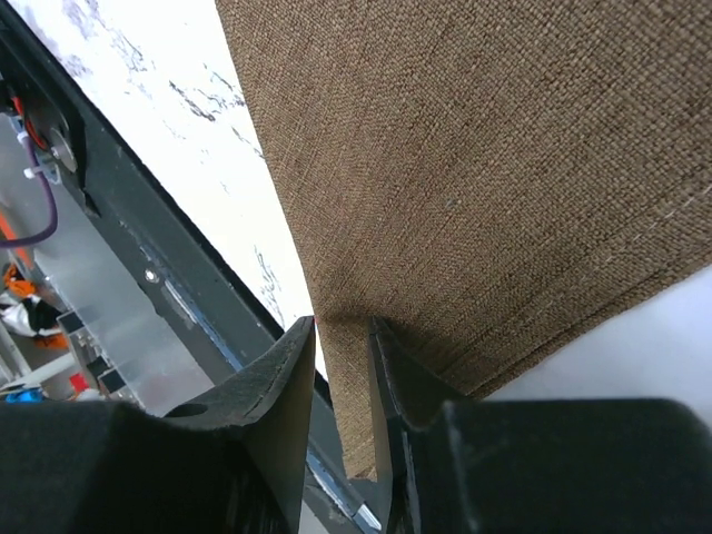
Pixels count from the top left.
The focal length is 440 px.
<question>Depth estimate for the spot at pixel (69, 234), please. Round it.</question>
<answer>43cm</answer>
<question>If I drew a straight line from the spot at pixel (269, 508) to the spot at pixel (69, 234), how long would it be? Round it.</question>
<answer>46cm</answer>
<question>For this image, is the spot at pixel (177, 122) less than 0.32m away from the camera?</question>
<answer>yep</answer>
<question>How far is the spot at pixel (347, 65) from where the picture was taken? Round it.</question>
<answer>11cm</answer>
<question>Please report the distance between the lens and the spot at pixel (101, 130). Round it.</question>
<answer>25cm</answer>
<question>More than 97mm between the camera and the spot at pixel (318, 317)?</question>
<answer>yep</answer>
